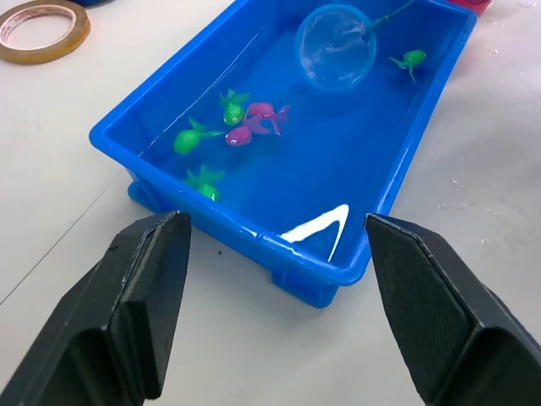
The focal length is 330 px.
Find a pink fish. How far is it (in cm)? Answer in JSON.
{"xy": [264, 110], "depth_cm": 28.0}
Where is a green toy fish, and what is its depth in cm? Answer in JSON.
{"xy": [233, 113], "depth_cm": 27.6}
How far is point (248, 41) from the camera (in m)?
0.30
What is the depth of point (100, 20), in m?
0.41
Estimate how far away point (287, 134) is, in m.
0.28
